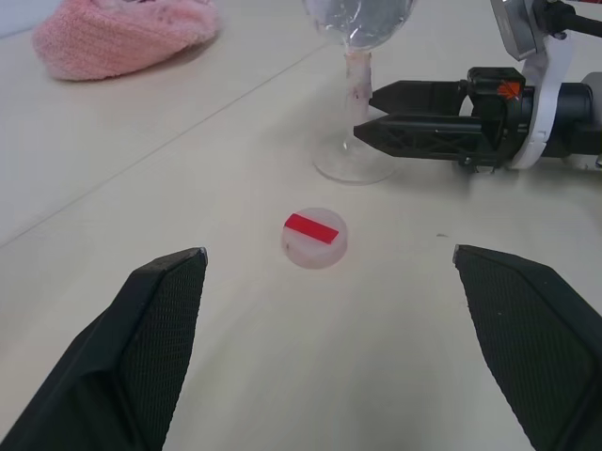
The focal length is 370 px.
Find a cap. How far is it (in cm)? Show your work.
Pixel: (315, 238)
Endpoints: (281, 238), (347, 238)
Size in the image = 347 - 281 = 66 px
Physical size ≈ 3.7 cm
Depth = focal length * physical size / size in the image = 370 * 3.7 / 66 = 20.7 cm
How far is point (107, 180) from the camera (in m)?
0.27
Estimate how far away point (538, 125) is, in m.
0.20
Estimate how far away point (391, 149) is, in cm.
22.2
